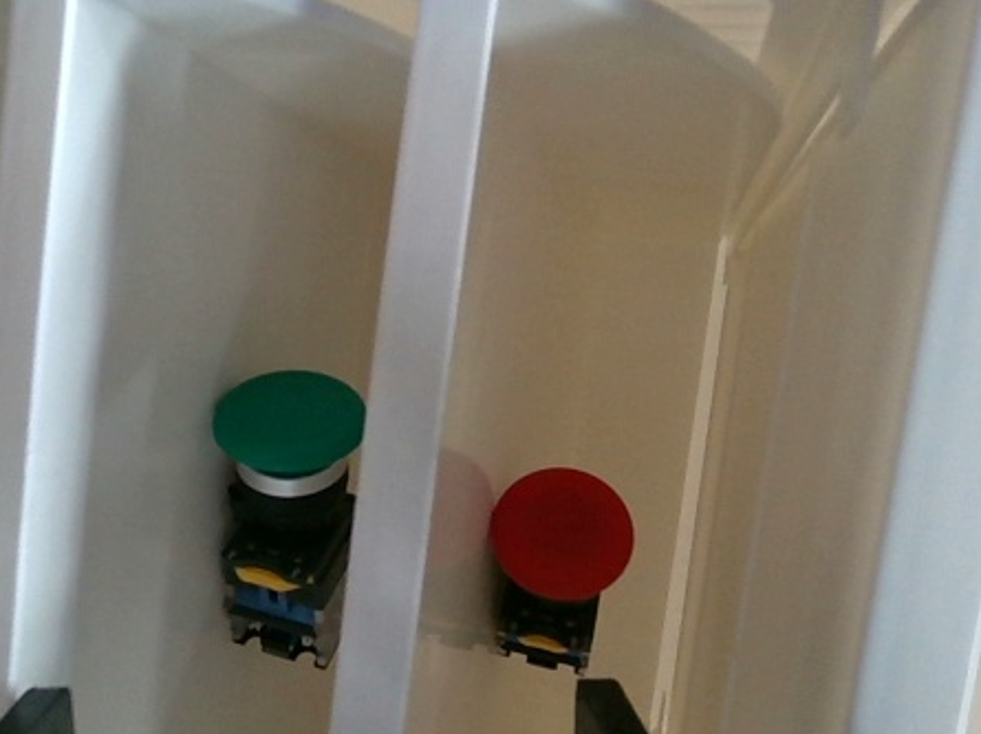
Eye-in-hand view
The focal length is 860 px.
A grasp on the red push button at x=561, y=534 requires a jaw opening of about 0.036 meters.
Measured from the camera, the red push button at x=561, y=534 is 0.231 meters away.
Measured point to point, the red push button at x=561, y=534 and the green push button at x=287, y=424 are 0.081 meters apart.
